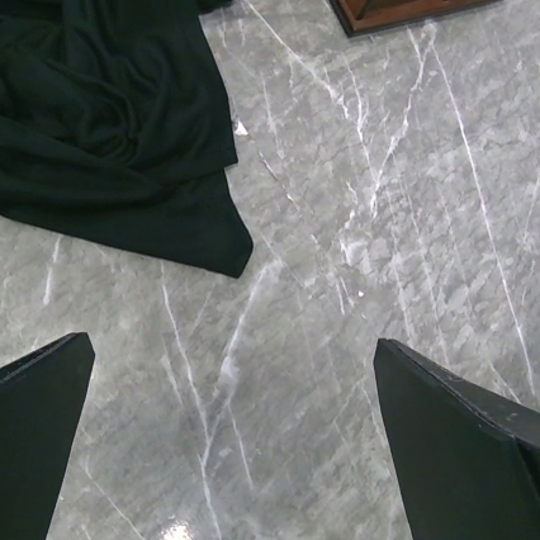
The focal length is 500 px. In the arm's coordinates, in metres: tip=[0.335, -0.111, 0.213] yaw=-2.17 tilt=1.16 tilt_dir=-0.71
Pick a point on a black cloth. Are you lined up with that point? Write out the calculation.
Black cloth: at (69, 98)
Where the gripper would land, going straight down: (169, 388)
Gap right in the picture ~ -0.078 m
Gap up in the picture ~ 0.177 m
Picture right, in the arm's axes = (cos(yaw), sin(yaw)) = (cos(-2.17), sin(-2.17)) = (-0.564, -0.826)
Picture up, in the arm's axes = (-sin(yaw), cos(yaw)) = (0.826, -0.564)
Move = gap right * picture right + gap up * picture up = -0.078 * (-0.564, -0.826) + 0.177 * (0.826, -0.564) = (0.190, -0.035) m
Goal = tip + move = (0.335, -0.111) + (0.190, -0.035) = (0.525, -0.146) m
Distance to move = sqrt(0.190**2 + (-0.035)**2) = 0.193 m
Lined up (within 0.02 m)? 0.193 >= 0.02, so no
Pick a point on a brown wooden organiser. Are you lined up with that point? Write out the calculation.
Brown wooden organiser: at (368, 5)
Where the gripper would land, going straight down: (169, 388)
Gap right in the picture ~ 0.142 m
Gap up in the picture ~ 0.313 m
Picture right, in the arm's axes = (cos(yaw), sin(yaw)) = (cos(-2.17), sin(-2.17)) = (-0.564, -0.826)
Picture up, in the arm's axes = (-sin(yaw), cos(yaw)) = (0.826, -0.564)
Move = gap right * picture right + gap up * picture up = 0.142 * (-0.564, -0.826) + 0.313 * (0.826, -0.564) = (0.178, -0.294) m
Goal = tip + move = (0.335, -0.111) + (0.178, -0.294) = (0.513, -0.405) m
Distance to move = sqrt(0.178**2 + (-0.294)**2) = 0.344 m
Lined up (within 0.02 m)? 0.344 >= 0.02, so no
